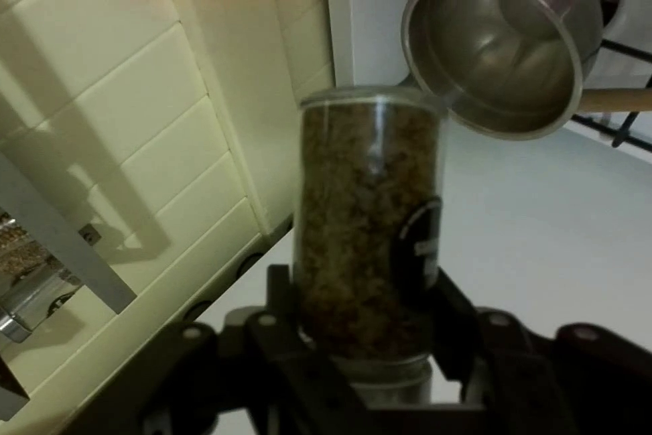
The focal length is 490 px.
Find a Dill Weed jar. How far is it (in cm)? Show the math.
Position in the image: (367, 216)
Edge pixels: (295, 242), (436, 249)
Span in the image = sqrt((436 - 295)^2 + (249 - 242)^2) = 141 px
Real span ≈ 4.1 cm
Depth = focal length * real span / span in the image = 490 * 4.1 / 141 = 14.2 cm
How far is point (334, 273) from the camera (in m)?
0.141
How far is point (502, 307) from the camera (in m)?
0.508
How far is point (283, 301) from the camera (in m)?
0.139
